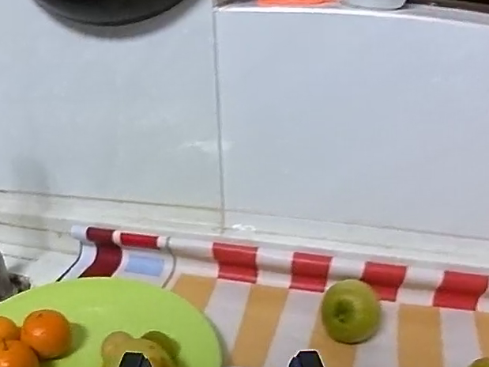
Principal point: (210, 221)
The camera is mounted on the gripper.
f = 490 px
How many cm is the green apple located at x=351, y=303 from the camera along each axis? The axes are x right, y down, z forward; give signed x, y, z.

10.0, 5.2, 36.0

